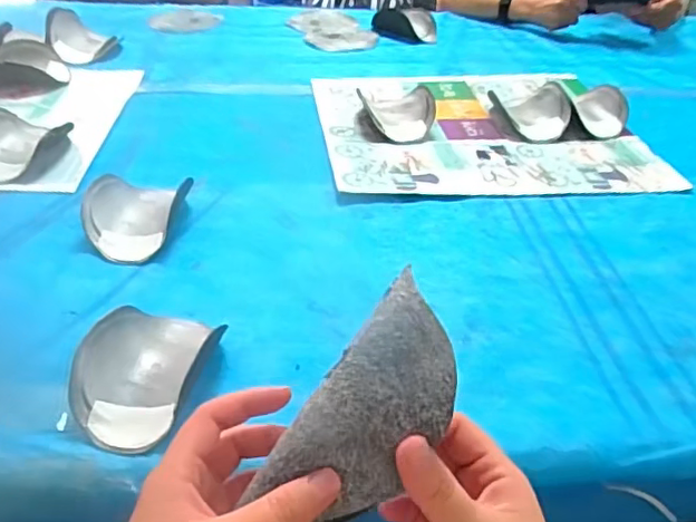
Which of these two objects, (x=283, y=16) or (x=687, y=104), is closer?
(x=687, y=104)

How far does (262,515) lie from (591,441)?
31.5 cm

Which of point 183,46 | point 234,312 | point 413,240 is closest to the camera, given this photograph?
point 234,312

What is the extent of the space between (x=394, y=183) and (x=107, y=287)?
35.7 cm

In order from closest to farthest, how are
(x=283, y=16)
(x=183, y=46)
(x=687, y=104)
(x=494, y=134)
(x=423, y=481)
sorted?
(x=423, y=481)
(x=494, y=134)
(x=687, y=104)
(x=183, y=46)
(x=283, y=16)

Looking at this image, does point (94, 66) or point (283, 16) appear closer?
point (94, 66)

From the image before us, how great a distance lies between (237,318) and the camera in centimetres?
59.8

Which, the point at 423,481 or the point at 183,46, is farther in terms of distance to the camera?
the point at 183,46

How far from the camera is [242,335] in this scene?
1.911ft

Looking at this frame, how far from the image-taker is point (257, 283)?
0.643 meters

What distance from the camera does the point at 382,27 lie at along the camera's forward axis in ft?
4.228

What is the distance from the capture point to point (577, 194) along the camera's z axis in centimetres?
81.0

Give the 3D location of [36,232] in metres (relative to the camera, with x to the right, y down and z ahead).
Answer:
(-0.348, -0.032, 0.709)

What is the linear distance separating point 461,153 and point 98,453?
23.64 inches

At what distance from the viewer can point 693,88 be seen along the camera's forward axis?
111.6 centimetres

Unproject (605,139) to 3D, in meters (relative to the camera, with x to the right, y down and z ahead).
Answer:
(0.377, -0.178, 0.932)

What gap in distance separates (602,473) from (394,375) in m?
0.285

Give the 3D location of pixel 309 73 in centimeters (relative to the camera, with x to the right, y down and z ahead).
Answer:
(-6.7, -32.7, 110.5)

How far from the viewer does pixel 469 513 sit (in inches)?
11.14

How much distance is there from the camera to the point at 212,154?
0.858 metres

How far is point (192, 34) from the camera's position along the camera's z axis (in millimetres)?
1281

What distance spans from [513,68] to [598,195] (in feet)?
1.549

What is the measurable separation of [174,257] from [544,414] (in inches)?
15.64
